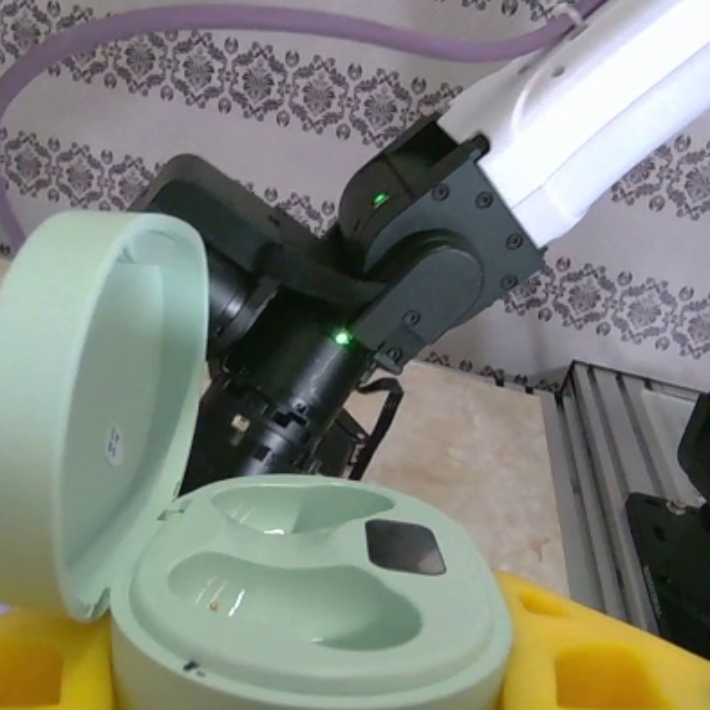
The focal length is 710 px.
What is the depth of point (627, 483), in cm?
56.5
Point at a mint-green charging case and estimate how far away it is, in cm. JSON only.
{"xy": [280, 658], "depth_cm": 5.7}
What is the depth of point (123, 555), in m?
0.075
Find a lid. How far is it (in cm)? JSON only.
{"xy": [51, 427], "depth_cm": 5.4}
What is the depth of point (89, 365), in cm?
7.3
